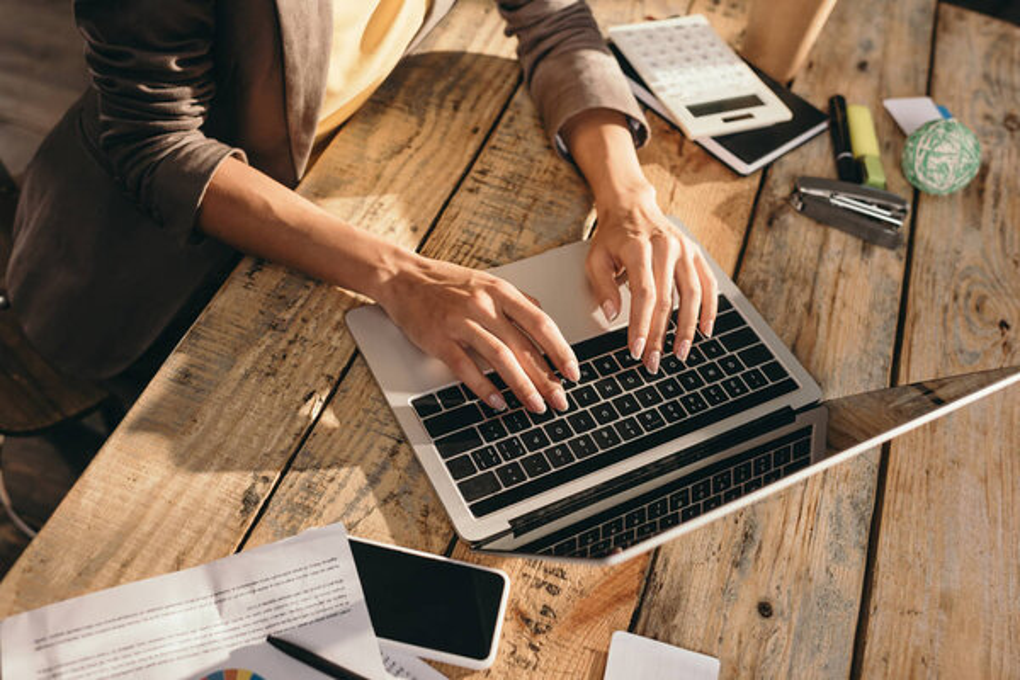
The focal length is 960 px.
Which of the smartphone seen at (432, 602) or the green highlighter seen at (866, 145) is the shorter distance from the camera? smartphone
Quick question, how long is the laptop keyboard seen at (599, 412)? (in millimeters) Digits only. 254
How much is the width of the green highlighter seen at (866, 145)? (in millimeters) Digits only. 25
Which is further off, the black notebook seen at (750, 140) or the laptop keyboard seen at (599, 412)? black notebook
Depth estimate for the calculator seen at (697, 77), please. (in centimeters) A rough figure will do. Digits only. 92
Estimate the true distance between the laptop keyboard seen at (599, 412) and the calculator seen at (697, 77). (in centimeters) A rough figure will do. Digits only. 39
